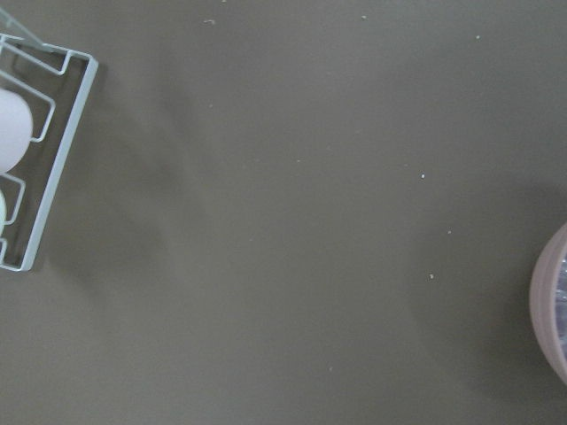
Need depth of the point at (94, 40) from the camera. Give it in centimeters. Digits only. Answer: 43.7
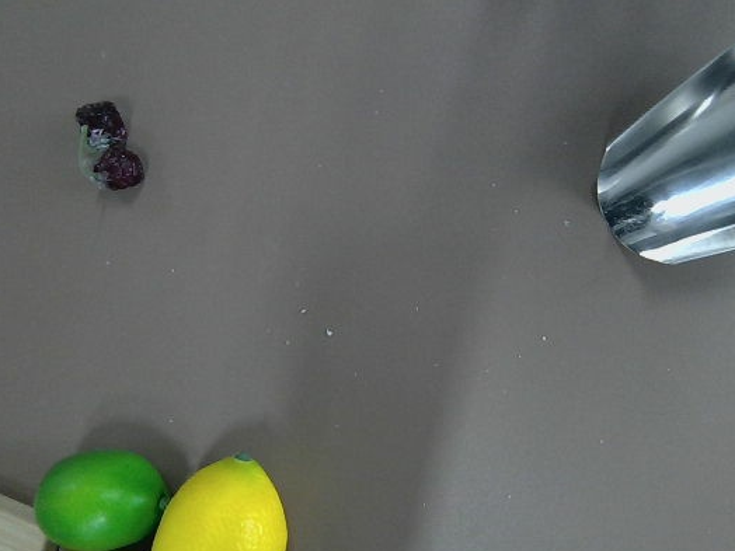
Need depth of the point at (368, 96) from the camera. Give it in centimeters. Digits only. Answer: 36.4
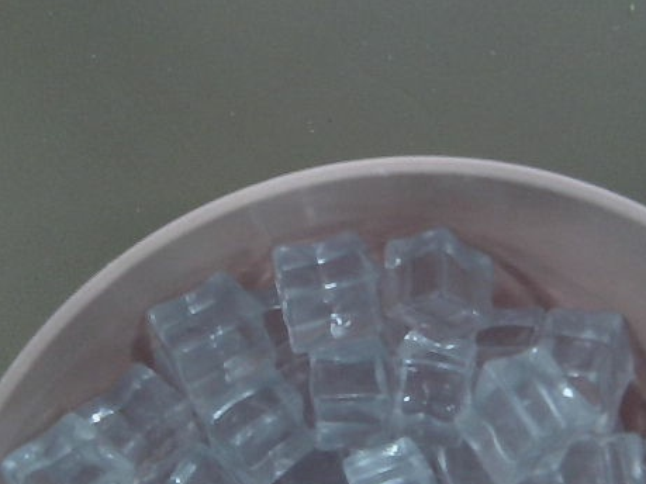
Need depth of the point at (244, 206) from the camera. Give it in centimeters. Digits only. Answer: 13.2
